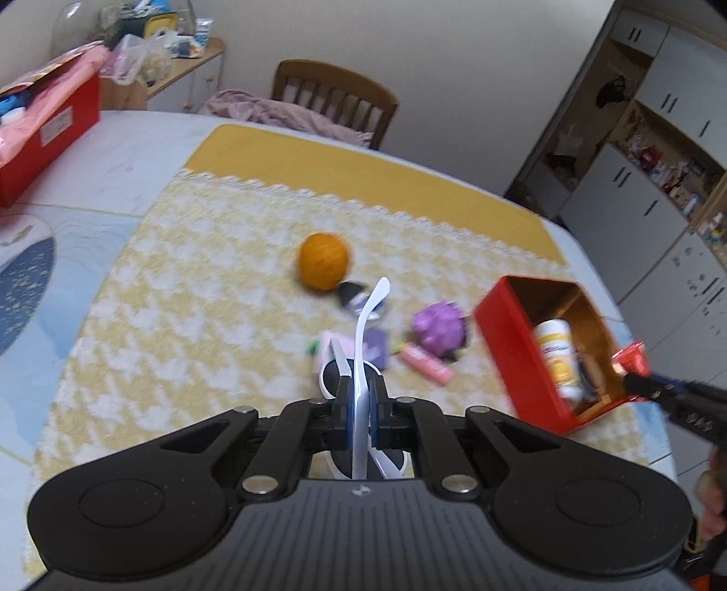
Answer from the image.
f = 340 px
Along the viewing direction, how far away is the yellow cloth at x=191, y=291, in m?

0.289

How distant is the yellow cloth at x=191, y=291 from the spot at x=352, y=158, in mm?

374

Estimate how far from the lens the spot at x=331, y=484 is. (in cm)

6.1

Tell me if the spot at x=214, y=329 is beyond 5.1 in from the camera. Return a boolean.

true

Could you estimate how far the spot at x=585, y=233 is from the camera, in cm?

217.0

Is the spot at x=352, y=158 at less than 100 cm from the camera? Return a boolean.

true

